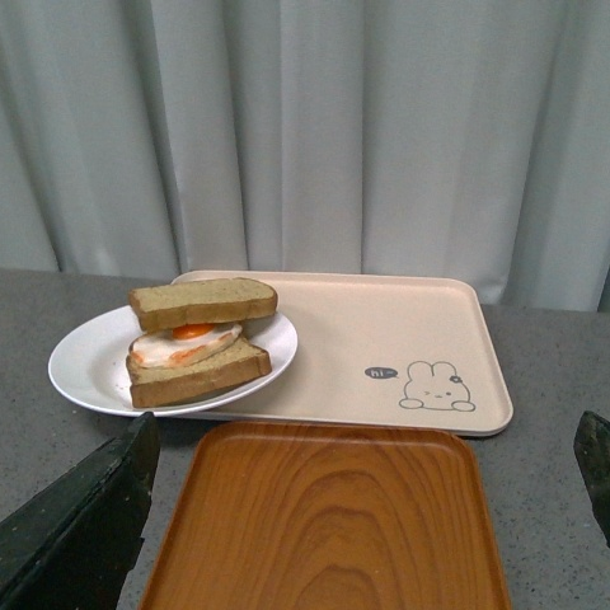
Q: In the gripper's frame, where vertically is the orange wooden tray at pixel 322,520 compared with the gripper's line of pointing? [metres] Just the number. Count down as positive.
A: +0.241
Q: If the end effector travels 0.4 m straight along where it's pointed, does it stop short of the orange wooden tray at pixel 322,520?
A: no
